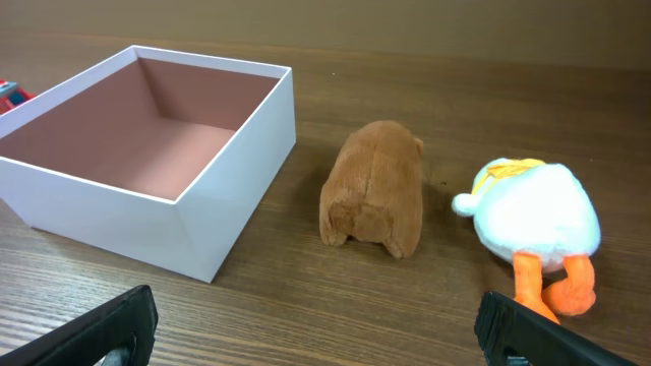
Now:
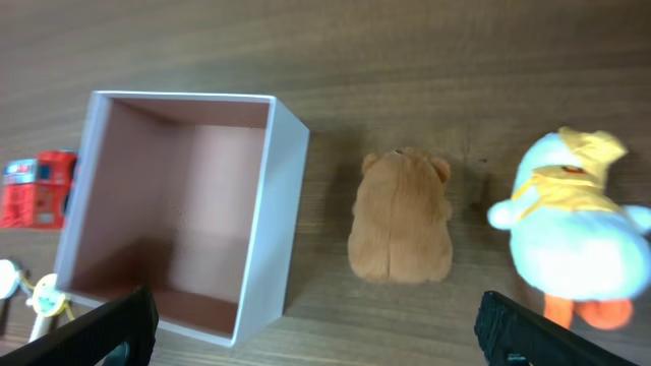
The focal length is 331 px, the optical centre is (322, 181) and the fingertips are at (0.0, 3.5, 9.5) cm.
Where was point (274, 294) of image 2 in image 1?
[219, 234]
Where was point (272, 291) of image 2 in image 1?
[219, 227]
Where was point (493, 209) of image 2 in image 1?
[457, 197]
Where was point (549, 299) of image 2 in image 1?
[517, 262]
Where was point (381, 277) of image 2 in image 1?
[357, 194]
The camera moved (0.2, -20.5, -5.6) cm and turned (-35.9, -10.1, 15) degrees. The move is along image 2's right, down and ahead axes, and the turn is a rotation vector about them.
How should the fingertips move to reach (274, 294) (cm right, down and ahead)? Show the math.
Match in image 1: (219, 234)
Lens distortion: small
With the camera's turn undone = (219, 234) rotated by (35.9, 10.1, -15) degrees = (265, 38)
Disparity in y = 38 - 294 = -256 px
Pixels from centre = 38 - 181 = -143 px
Depth = (focal length · move down - pixels from centre · move ahead) / disparity = (331 · (-20.5) - (-143) · (-5.6)) / (-256) = (-6785.5 - 800.8) / (-256) = -7586.3 / (-256) = 29.6 cm
Right of the camera = (x - centre x) · depth / focal length = (274 - 322) · 29.6 / 331 = -4.3 cm
Down from the camera = (y - centre y) · depth / focal length = (294 - 181) · 29.6 / 331 = 10.1 cm
From the fingertips = (right, down, depth) - fingertips = (-4.3, 10.1, 29.6) - (0.0, 3.5, 9.5) = (-4.3, 6.6, 20.1) cm
Between the fingers? no
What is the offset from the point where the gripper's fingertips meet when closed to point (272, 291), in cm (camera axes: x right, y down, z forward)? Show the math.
Match in image 1: (219, 227)
Lens distortion: small
With the camera's turn undone = (219, 227) rotated by (35.9, 10.1, -15) degrees = (262, 30)
Disparity in y = 30 - 291 = -261 px
Pixels from centre = 30 - 181 = -151 px
Depth = (focal length · move down - pixels from centre · move ahead) / disparity = (331 · (-20.5) - (-151) · (-5.6)) / (-261) = (-6785.5 - 845.6) / (-261) = -7631.1 / (-261) = 29.2 cm
Right of the camera = (x - centre x) · depth / focal length = (272 - 322) · 29.2 / 331 = -4.4 cm
Down from the camera = (y - centre y) · depth / focal length = (291 - 181) · 29.2 / 331 = 9.7 cm
From the fingertips = (right, down, depth) - fingertips = (-4.4, 9.7, 29.2) - (0.0, 3.5, 9.5) = (-4.4, 6.2, 19.7) cm
Between the fingers? no
